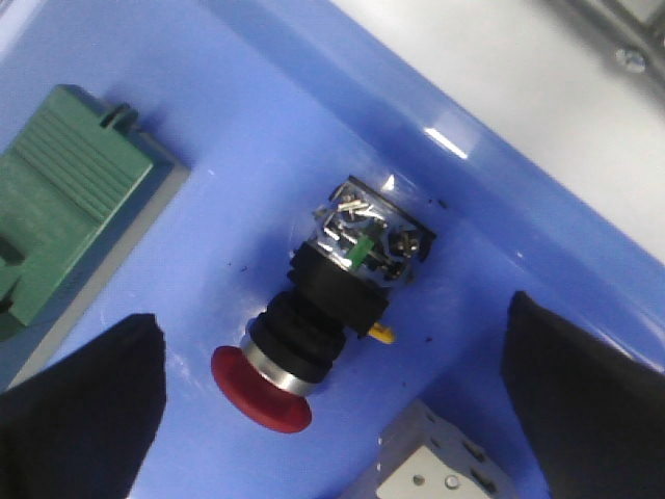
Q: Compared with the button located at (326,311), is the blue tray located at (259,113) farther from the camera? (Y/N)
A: Y.
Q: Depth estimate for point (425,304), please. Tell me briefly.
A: The scene depth at point (425,304) is 171 millimeters.
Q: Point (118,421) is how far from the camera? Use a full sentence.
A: Seen from the camera, point (118,421) lies at a depth of 95 millimeters.
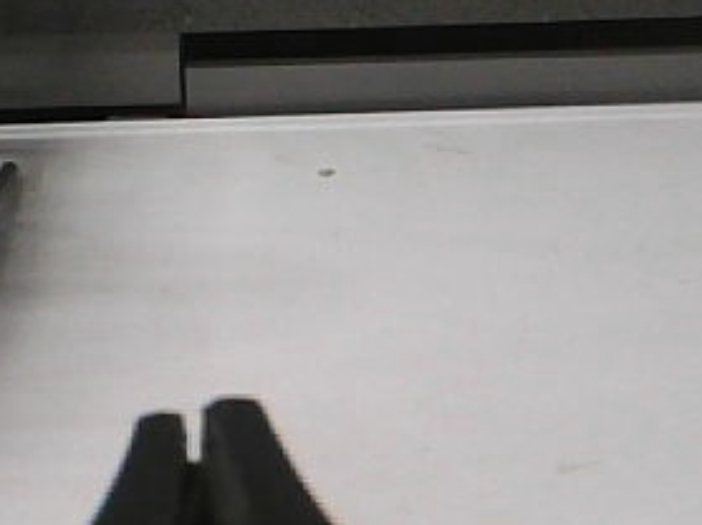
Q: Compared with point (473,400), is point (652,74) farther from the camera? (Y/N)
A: Y.
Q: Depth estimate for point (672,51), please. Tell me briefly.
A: The scene depth at point (672,51) is 759 millimeters.
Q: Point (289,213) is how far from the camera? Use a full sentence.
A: Seen from the camera, point (289,213) lies at a depth of 642 millimeters.
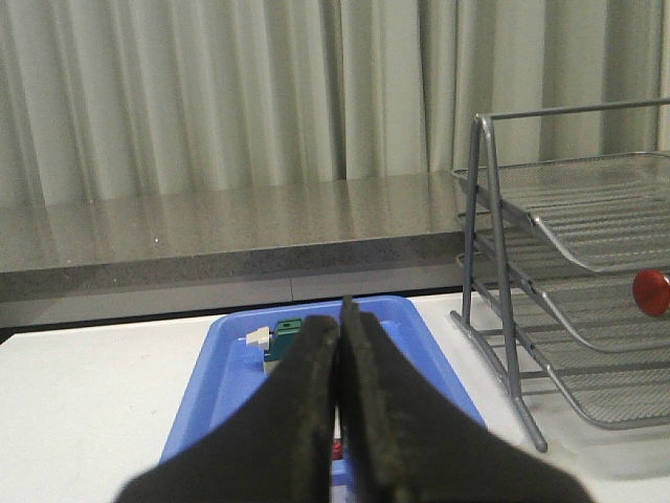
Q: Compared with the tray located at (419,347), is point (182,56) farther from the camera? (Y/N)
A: Y.
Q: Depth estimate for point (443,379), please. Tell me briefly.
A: The scene depth at point (443,379) is 477 millimeters.
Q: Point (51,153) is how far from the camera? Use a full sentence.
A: Seen from the camera, point (51,153) lies at a depth of 1171 millimeters.
